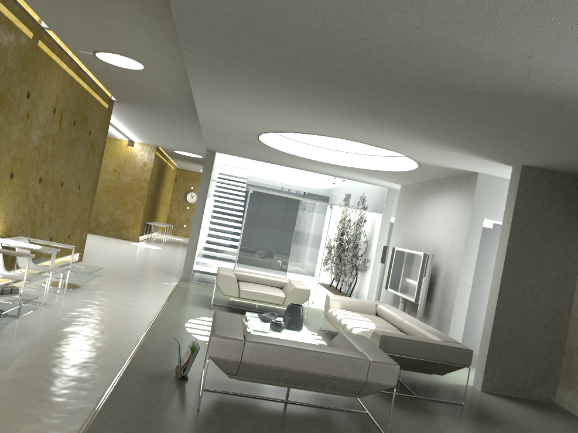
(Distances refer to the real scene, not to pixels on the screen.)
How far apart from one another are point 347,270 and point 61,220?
20.3 feet

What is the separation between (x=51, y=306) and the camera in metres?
6.18

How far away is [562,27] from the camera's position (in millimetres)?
2589

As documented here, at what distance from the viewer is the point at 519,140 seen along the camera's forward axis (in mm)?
4969

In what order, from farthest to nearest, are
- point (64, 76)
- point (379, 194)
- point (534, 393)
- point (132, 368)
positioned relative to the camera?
point (379, 194)
point (64, 76)
point (534, 393)
point (132, 368)

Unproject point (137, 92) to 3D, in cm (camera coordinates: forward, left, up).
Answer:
(921, 268, 220)

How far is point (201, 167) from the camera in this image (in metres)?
22.4

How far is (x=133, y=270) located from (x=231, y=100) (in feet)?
19.6

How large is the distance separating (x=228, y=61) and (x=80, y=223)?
678 cm

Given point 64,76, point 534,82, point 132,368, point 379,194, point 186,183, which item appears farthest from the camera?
point 186,183

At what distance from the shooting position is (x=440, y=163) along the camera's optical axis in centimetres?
705

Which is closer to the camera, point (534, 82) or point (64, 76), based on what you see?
point (534, 82)

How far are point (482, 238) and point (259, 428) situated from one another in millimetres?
4810

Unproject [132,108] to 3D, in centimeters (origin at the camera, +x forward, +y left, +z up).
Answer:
(1096, 330, 228)

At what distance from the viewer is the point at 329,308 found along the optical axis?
765 cm

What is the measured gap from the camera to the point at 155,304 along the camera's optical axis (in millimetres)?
7511

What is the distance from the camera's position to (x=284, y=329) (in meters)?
6.46

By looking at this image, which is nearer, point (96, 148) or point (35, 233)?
point (35, 233)

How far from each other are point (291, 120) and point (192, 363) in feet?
9.60

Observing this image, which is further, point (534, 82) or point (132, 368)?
point (132, 368)

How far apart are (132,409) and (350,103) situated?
315cm

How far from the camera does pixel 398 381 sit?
5819 mm

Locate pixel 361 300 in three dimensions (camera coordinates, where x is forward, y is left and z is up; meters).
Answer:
(7.88, -1.09, -1.27)
